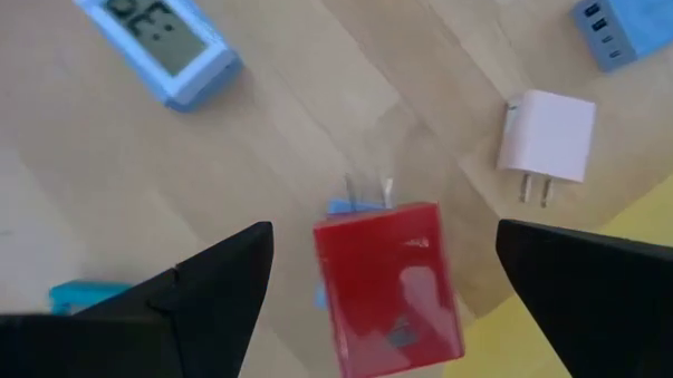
Prompt: If this photo were mirrored left-to-right, would the red plug block at (390, 283) appear on the right or left of the lavender charger?
Response: right

Prompt: If the lavender charger should be pushed toward the red plug block at (390, 283), do the fingers go on its right or left side in the camera image?
Response: right

Prompt: Which would a lidar pulse from the camera bounce back from later: the lavender charger or the red plug block at (390, 283)?
Response: the lavender charger

Prompt: Is the claim 'the lavender charger is nearer the camera than the red plug block at (390, 283)' false?
Response: yes

